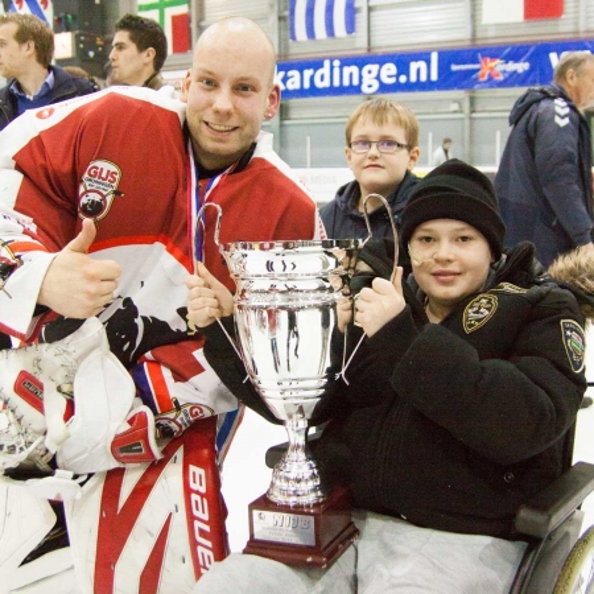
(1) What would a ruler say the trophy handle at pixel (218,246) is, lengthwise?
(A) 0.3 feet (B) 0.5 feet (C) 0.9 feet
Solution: C
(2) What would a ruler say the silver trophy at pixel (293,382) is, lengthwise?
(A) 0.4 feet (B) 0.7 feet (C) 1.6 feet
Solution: C
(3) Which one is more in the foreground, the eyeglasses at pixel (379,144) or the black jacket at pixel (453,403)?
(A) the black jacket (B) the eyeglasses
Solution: A
